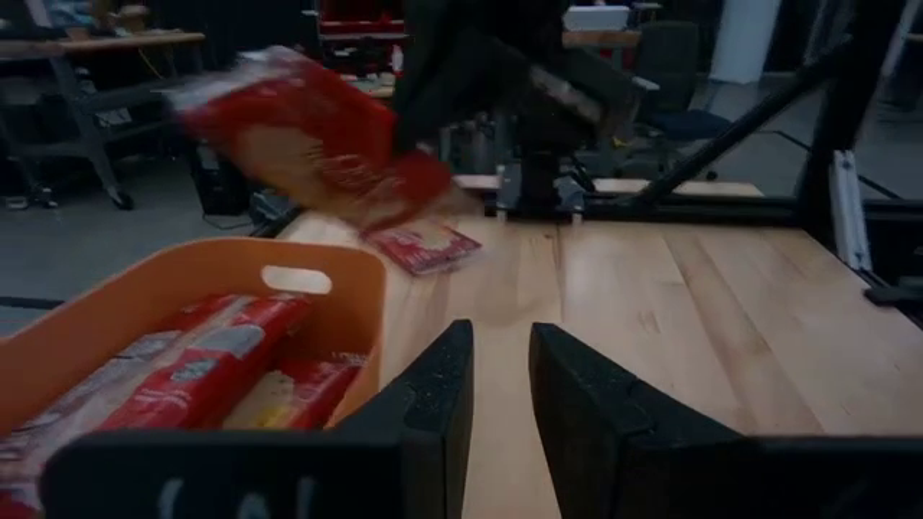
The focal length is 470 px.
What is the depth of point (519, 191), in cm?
68.0
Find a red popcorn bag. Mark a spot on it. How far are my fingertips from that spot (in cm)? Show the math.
Where the fingertips would meet: pixel (508, 345), depth ≈ 11.0 cm
Red popcorn bag: pixel (293, 123), depth ≈ 20.9 cm
Ahead = object depth - fingertip depth = 20.9 - 11.0 = 9.9 cm
Right of the fingertips ≈ -8.7 cm
Down from the fingertips ≈ -8.2 cm
Straight-line distance = √(ahead² + right² + down²) = √(9.9² + (-8.7)² + (-8.2)²) = 15.5 cm
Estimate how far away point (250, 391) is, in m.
0.298
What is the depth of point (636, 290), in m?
0.500
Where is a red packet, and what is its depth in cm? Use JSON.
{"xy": [424, 245], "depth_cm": 59.7}
